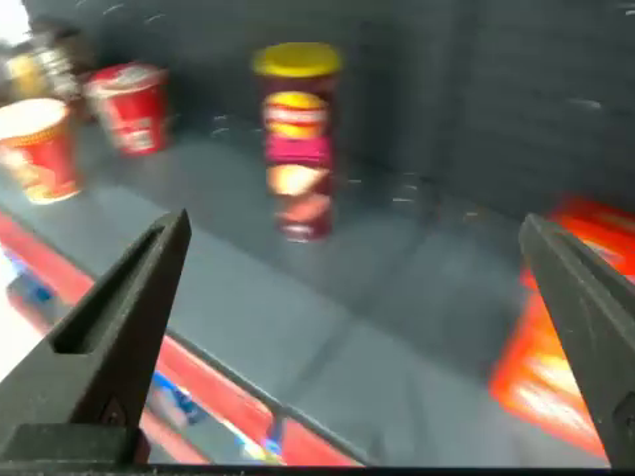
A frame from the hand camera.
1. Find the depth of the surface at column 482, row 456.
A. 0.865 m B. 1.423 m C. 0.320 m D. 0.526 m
C
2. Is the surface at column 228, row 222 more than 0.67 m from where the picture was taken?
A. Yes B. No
B
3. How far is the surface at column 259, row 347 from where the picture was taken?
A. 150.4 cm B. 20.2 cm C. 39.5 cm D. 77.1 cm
C
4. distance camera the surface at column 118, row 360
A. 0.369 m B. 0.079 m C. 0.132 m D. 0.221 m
B
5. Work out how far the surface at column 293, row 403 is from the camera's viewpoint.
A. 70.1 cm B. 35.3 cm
B
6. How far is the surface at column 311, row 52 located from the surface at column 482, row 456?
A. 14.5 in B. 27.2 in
A
